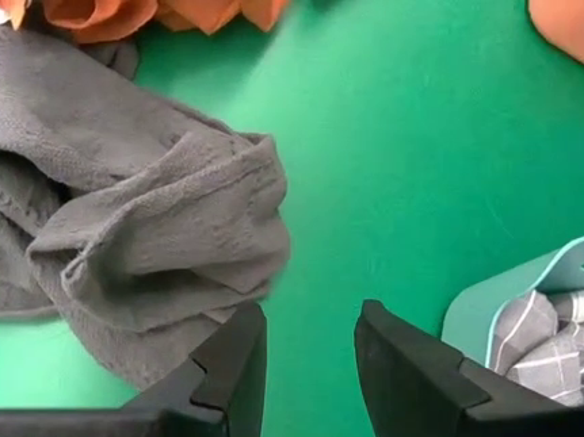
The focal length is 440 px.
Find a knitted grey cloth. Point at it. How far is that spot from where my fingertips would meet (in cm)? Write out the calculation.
Where the fingertips would meet: at (308, 324), depth ~ 11.0 cm
Knitted grey cloth: at (64, 196), depth ~ 26.6 cm
Forward = object depth - fingertip depth = 26.6 - 11.0 = 15.6 cm
Right of the fingertips ~ -13.4 cm
Down from the fingertips ~ -5.0 cm
Total distance = sqrt(forward**2 + right**2 + down**2) = sqrt(15.6**2 + (-13.4)**2 + (-5.0)**2) = 21.2 cm
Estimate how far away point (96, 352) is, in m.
0.257
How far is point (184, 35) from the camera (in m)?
0.360
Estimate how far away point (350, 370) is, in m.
0.340
